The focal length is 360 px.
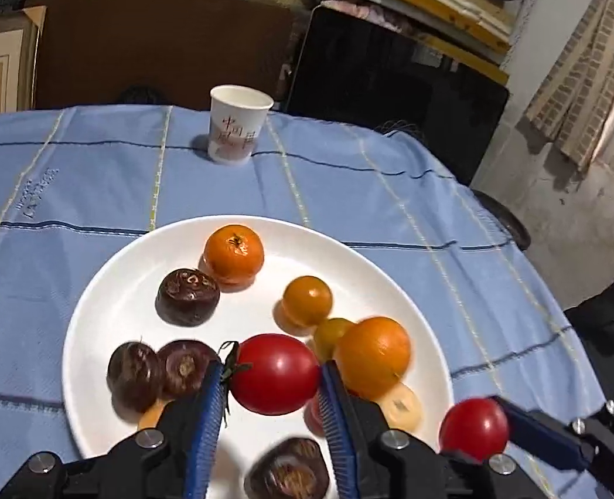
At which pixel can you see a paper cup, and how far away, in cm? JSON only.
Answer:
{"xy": [239, 132], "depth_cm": 38.6}

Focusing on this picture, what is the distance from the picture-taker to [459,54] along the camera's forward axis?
1232 mm

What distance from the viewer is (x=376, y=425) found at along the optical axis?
0.083 meters

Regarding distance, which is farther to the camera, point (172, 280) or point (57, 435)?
point (172, 280)

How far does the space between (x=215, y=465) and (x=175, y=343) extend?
2.97 inches

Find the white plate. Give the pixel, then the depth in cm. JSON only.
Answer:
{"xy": [136, 278], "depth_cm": 22.5}

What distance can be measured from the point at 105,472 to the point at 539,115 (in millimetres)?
1721

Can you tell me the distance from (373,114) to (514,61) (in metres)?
0.897

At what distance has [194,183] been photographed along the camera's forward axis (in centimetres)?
37.2

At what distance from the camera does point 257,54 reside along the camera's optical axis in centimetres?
108.1

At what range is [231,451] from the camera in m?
0.181

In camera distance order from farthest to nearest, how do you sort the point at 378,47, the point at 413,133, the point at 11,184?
the point at 413,133 > the point at 378,47 > the point at 11,184

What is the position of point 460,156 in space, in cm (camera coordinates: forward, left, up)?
(152.7, -71.2, 43.8)

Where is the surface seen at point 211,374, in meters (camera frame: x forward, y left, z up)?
(0.105, 0.030, -0.039)

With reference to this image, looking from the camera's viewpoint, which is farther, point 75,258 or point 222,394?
point 75,258

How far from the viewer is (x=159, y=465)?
66 mm

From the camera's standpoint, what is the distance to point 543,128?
1.227 metres

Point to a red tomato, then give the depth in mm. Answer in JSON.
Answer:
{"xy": [275, 374], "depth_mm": 108}

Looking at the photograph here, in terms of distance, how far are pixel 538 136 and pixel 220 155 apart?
154.9cm

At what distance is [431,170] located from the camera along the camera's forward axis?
0.574m
